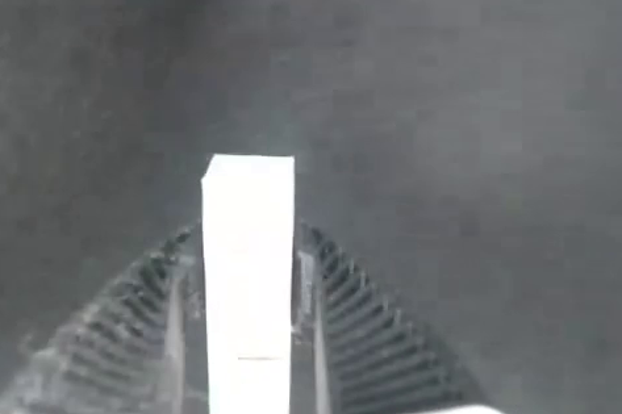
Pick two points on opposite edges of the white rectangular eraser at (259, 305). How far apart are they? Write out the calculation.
Real size: about 1.8 cm
Edge pixels: (205, 305), (291, 305)
Size in pixels = 291 - 205 = 86 px
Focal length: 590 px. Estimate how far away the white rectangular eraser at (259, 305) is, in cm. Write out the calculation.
Distance = focal length * real size / size in pixels = 590 * 1.8 / 86 = 12.3 cm
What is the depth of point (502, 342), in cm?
18.1
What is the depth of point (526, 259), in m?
0.177
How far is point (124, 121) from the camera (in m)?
0.168
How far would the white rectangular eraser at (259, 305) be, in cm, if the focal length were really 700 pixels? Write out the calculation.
Distance = focal length * real size / size in pixels = 700 * 1.8 / 86 = 14.7 cm
